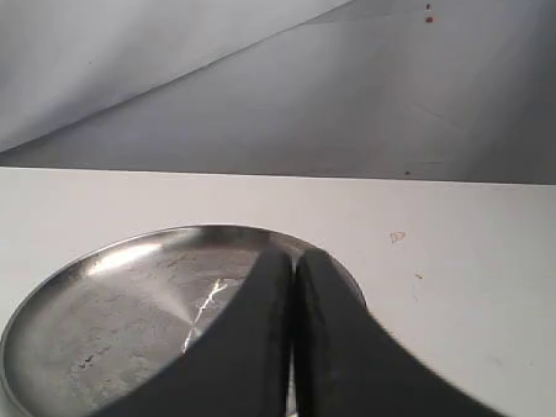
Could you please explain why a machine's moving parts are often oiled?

Oil reduces friction and wear between the moving parts.

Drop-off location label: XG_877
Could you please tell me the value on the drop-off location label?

The drop-off location label is XG_877.

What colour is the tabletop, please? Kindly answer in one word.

White

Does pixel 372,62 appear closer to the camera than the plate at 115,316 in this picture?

no

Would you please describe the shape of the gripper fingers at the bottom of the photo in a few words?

Long and tapering

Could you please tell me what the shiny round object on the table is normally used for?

Holding or serving food

